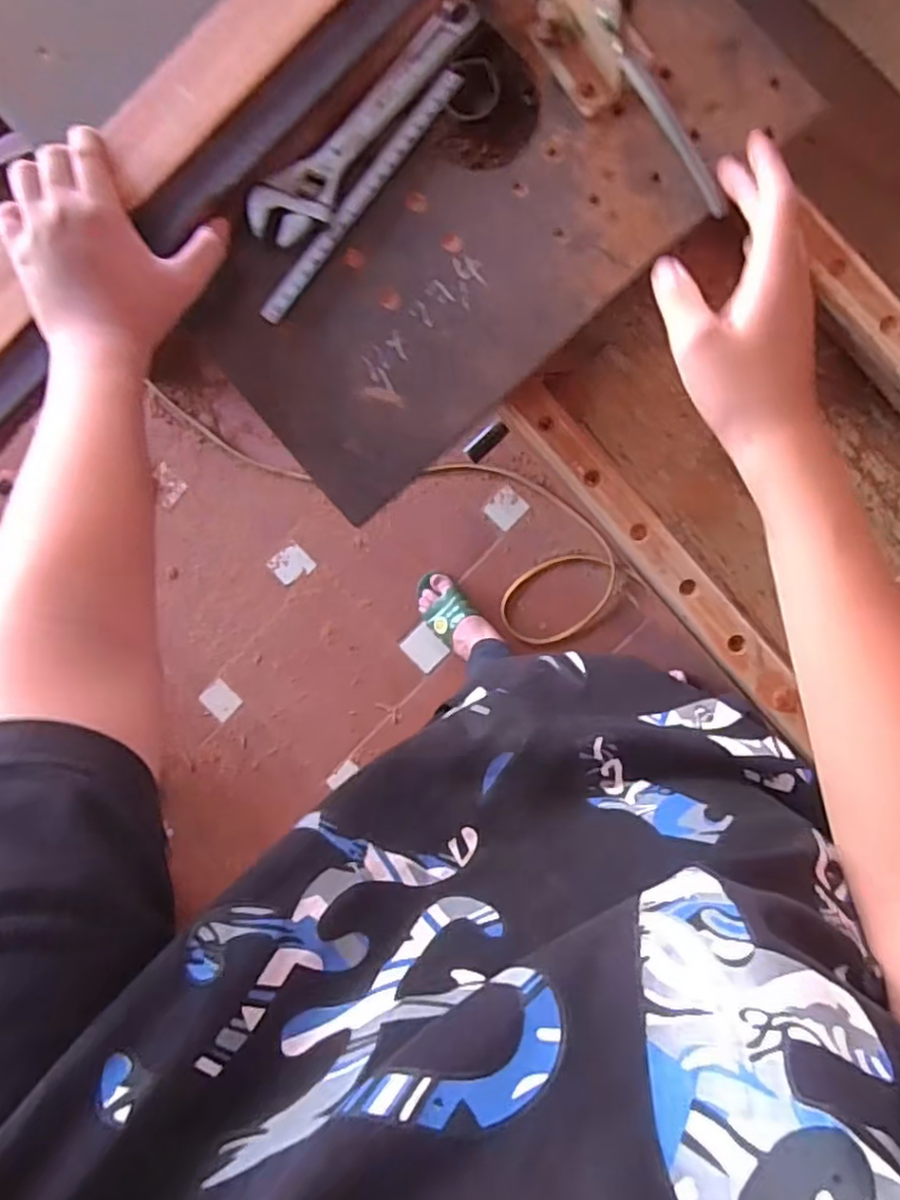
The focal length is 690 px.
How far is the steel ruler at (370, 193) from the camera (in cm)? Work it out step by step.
Edges: (457, 73), (266, 320)
Physical size ≈ 20.8 cm
Size in pixels = sqrt((457 - 266)^2 + (320 - 73)^2) = 312 px
Distance = focal length * physical size / size in pixels = 690 * 20.8 / 312 = 46.0 cm
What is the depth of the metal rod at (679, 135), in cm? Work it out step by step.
Edges: (622, 50), (725, 216)
Physical size ≈ 11.3 cm
Size in pixels = sqrt((725 - 622)^2 + (216 - 50)^2) = 195 px
Distance = focal length * physical size / size in pixels = 690 * 11.3 / 195 = 40.0 cm
